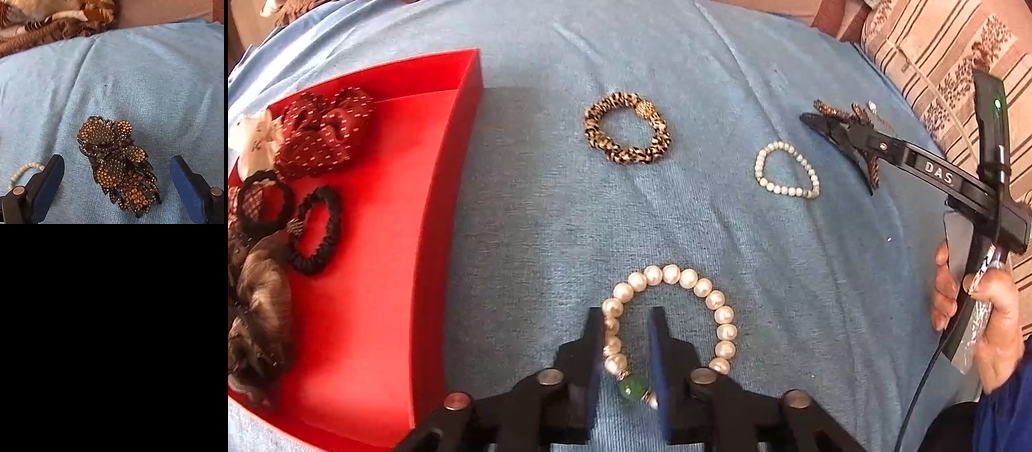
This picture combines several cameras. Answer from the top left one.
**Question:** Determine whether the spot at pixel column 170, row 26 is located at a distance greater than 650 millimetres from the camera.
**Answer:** No

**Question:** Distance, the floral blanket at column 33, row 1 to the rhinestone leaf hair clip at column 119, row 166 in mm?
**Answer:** 408 millimetres

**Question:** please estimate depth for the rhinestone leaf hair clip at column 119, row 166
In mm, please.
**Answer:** 113 millimetres

